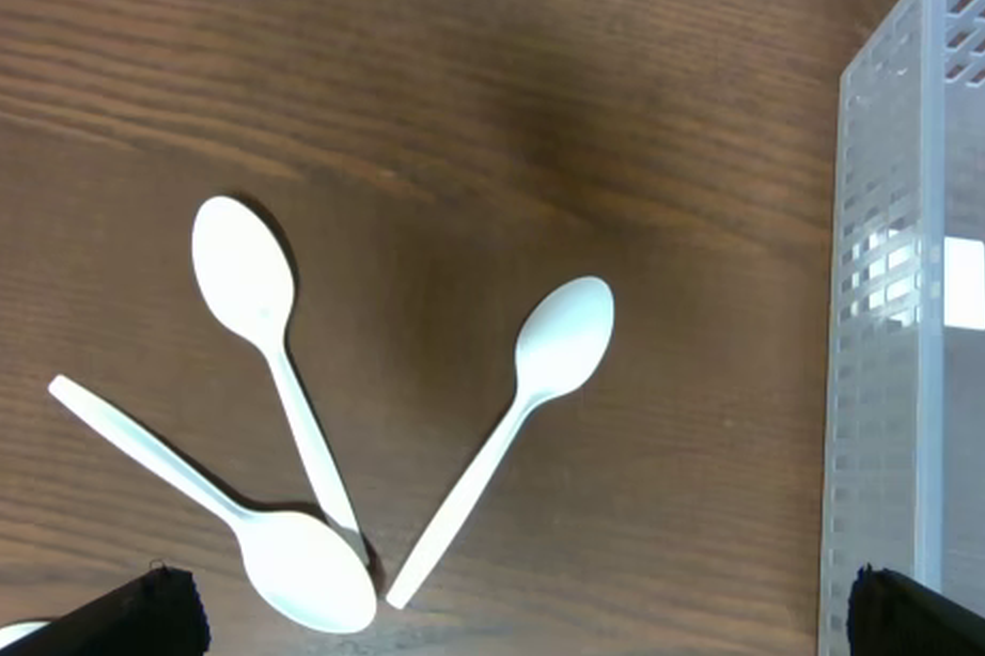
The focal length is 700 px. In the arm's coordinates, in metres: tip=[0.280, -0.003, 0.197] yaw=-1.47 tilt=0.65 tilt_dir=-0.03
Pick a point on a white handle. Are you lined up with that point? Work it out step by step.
White handle: at (458, 503)
Where the gripper would land, going straight down: (463, 529)
Gap right in the image ≈ -0.002 m
Gap up in the image ≈ 0.011 m
Image right, in the arm's axes = (cos(yaw), sin(yaw)) = (cos(-1.47), sin(-1.47)) = (0.101, -0.995)
Image up, in the arm's axes = (-sin(yaw), cos(yaw)) = (0.995, 0.101)
Move = gap right × image right + gap up × image up = -0.002 × (0.101, -0.995) + 0.011 × (0.995, 0.101) = (0.011, 0.003) m
Target = tip + move = (0.280, -0.003) + (0.011, 0.003) = (0.291, 0.000) m
Length of the move = √(0.011² + 0.003²) = 0.011 m
Lined up (within 0.02 m)? 0.011 < 0.02, so yes
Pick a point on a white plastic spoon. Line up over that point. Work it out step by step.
White plastic spoon: at (567, 330)
Where the gripper would land, going straight down: (463, 529)
Gap right in the image ≈ 0.044 m
Gap up in the image ≈ 0.089 m
Image right, in the arm's axes = (cos(yaw), sin(yaw)) = (cos(-1.47), sin(-1.47)) = (0.101, -0.995)
Image up, in the arm's axes = (-sin(yaw), cos(yaw)) = (0.995, 0.101)
Move = gap right × image right + gap up × image up = 0.044 × (0.101, -0.995) + 0.089 × (0.995, 0.101) = (0.093, -0.035) m
Target = tip + move = (0.280, -0.003) + (0.093, -0.035) = (0.373, -0.038) m
Length of the move = √(0.093² + (-0.035)²) = 0.099 m
Already lined up (within 0.02 m)? 0.099 ≥ 0.02, so no
